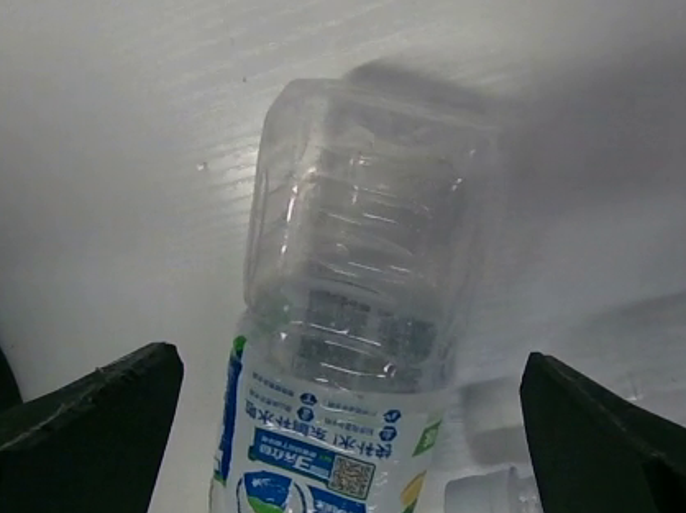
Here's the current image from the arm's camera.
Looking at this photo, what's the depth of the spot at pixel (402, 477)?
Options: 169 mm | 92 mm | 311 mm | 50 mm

169 mm

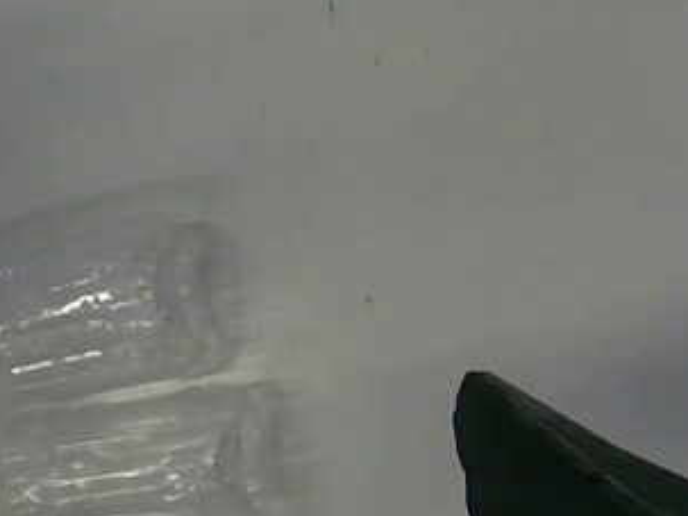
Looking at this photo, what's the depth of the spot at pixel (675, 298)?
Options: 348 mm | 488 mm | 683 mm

348 mm

